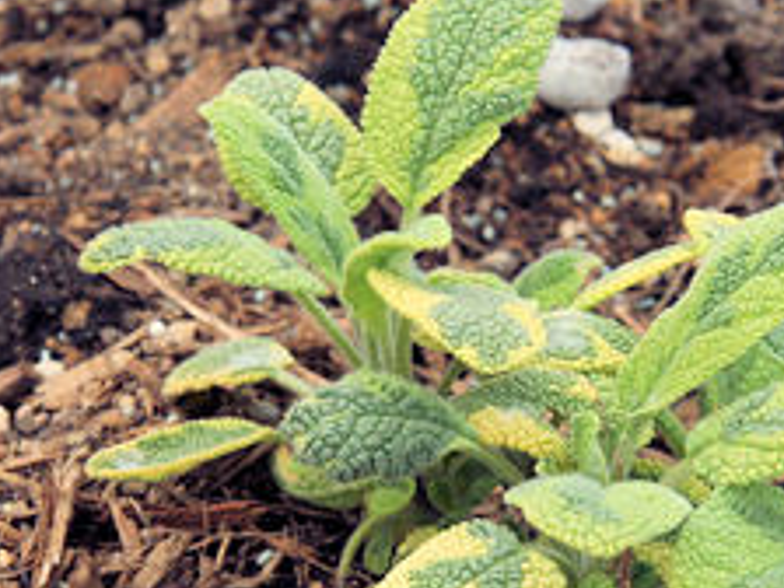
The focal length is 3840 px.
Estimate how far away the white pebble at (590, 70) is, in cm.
86.6
